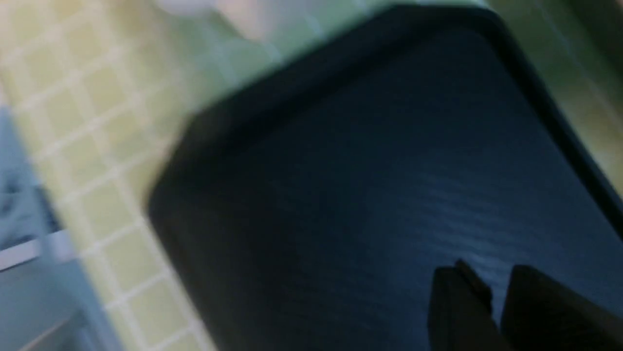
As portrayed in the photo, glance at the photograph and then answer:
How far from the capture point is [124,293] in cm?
35.3

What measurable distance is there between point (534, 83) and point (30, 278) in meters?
0.58

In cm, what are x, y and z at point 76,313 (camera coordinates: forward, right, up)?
(56.6, -31.1, -16.5)

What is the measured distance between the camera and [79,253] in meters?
0.36

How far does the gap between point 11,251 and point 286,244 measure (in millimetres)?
345

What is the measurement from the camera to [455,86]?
0.34 metres

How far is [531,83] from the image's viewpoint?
1.098 ft

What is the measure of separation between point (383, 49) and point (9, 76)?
323 mm

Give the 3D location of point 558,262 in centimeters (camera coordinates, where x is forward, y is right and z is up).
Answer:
(32.6, 17.5, -5.8)

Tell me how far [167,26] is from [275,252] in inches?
8.34

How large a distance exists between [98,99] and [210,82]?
9.7 centimetres

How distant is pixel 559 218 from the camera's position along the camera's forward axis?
328 mm

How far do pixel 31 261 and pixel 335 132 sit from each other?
1.357 ft

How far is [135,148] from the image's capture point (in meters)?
0.37

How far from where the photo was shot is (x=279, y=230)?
346 mm

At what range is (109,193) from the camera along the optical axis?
0.36m

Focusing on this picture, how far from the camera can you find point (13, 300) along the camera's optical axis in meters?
0.50

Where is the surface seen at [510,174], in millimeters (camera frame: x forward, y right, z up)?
(334, 143, 7)
